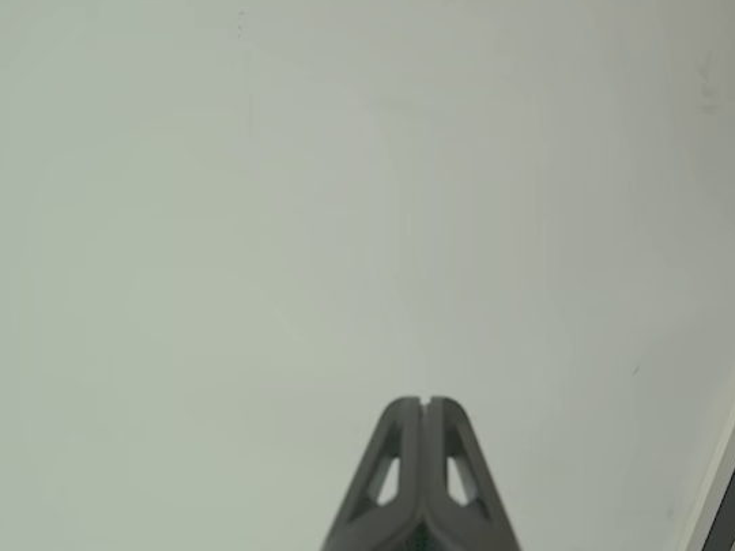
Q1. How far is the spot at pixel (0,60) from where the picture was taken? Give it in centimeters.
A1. Its depth is about 60.3 centimeters.

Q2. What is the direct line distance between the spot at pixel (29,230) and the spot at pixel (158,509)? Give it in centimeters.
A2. approx 34.2 centimeters

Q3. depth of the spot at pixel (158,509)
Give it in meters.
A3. Approximately 0.779 meters.

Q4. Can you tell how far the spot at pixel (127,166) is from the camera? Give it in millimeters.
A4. About 635 millimeters from the camera.

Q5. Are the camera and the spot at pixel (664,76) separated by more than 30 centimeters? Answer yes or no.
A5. Yes.

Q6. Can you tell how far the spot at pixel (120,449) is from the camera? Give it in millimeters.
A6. The depth is 748 millimeters.

